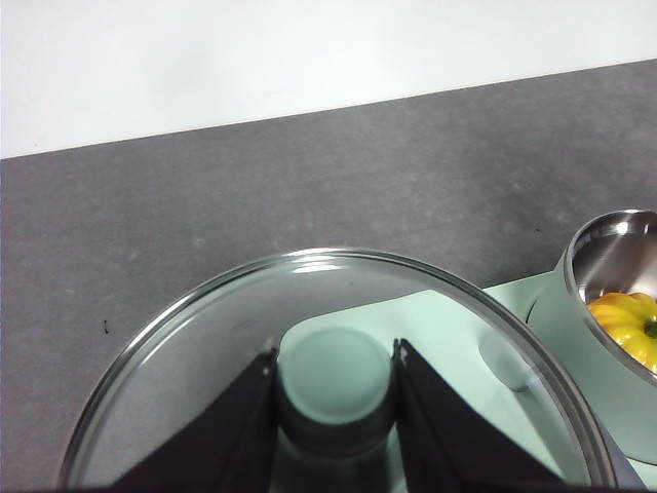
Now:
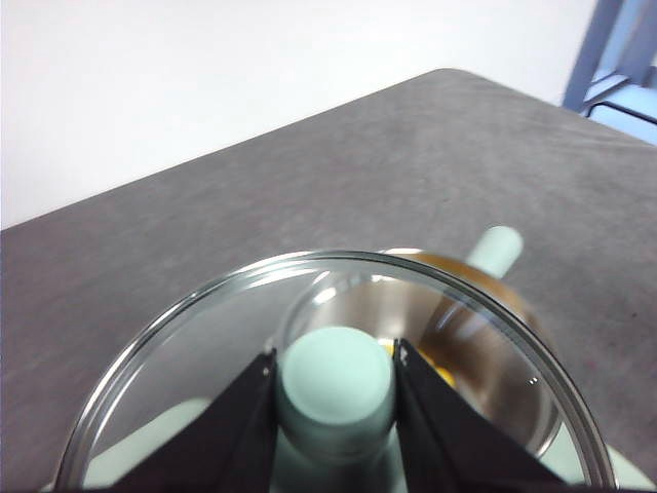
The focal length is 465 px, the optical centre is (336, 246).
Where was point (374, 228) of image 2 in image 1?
[605, 197]
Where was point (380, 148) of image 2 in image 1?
[623, 121]
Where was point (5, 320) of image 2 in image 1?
[286, 188]
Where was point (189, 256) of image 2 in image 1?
[429, 177]
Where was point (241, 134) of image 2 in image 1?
[486, 77]
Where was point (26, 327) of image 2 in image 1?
[301, 197]
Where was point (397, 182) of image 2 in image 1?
[637, 159]
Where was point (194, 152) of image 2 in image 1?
[440, 86]
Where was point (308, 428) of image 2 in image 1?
moved
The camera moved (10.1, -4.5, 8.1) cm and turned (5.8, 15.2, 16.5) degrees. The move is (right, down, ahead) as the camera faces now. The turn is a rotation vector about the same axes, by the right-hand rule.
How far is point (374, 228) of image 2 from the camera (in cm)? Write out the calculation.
In image 1: (605, 197)
Lens distortion: small
Corrected for the turn = (605, 197) rotated by (-5.8, -15.2, -16.5) degrees = (444, 197)
Parallax in x = 444 - 374 = 70 px
Pixels from centre = 444 - 336 = 108 px
Depth = (focal length · move right - pixels from centre · move ahead) / parallax = (465 · 10.1 - 108 · 8.1) / 70 = (4696.5 - 874.8) / 70 = 3821.7 / 70 = 54.6 cm
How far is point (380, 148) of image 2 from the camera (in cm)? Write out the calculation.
In image 1: (623, 121)
Lens distortion: small
Corrected for the turn = (623, 121) rotated by (-5.8, -15.2, -16.5) degrees = (437, 130)
Parallax in x = 437 - 380 = 57 px
Pixels from centre = 437 - 336 = 101 px
Depth = (focal length · move right - pixels from centre · move ahead) / parallax = (465 · 10.1 - 101 · 8.1) / 57 = (4696.5 - 818.1) / 57 = 3878.4 / 57 = 68.0 cm
